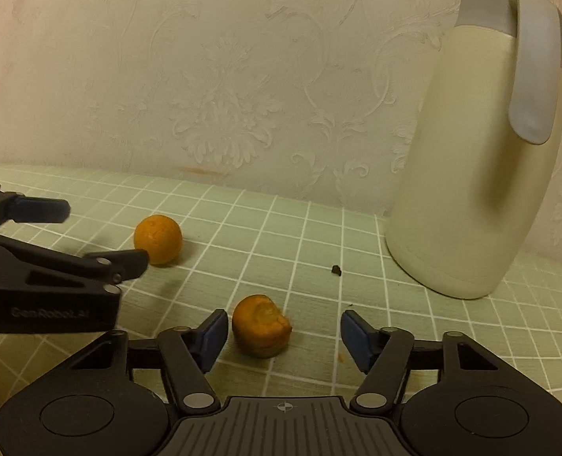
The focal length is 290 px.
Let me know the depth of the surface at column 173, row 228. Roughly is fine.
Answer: 9 in
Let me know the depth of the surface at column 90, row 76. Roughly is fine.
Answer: 12 in
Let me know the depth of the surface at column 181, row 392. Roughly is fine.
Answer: 2 in
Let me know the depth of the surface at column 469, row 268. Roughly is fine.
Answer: 8 in
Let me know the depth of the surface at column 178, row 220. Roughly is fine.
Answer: 11 in
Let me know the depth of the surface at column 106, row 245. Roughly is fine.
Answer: 9 in
